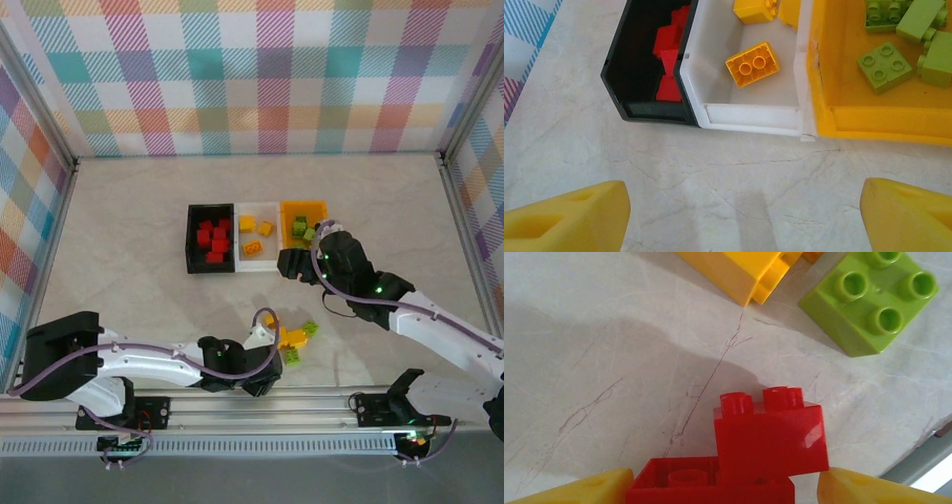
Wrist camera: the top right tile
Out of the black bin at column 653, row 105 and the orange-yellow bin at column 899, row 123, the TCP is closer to the orange-yellow bin.
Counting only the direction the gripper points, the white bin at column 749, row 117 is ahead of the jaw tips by 15.8 cm.
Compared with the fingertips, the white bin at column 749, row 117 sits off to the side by 0.7 cm to the right.
